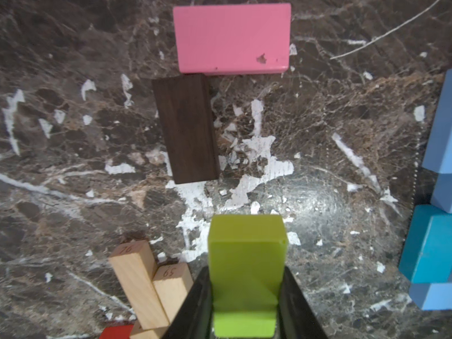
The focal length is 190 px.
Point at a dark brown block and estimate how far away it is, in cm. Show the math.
Location: (185, 129)
Endpoints: (162, 131), (213, 125)
Apparent size = √((213 - 162)² + (131 - 125)²) = 51 px
Actual size ≈ 3.0 cm
Depth = focal length × actual size / apparent size = 190 × 3.0 / 51 = 11.2 cm
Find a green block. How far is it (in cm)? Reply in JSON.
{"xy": [246, 249], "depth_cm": 7.2}
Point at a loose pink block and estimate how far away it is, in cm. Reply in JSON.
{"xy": [232, 38], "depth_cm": 10.0}
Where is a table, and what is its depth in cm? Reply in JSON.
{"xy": [347, 123], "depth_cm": 12.9}
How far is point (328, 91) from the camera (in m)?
0.122
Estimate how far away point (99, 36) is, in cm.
11.2
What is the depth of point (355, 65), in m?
0.118
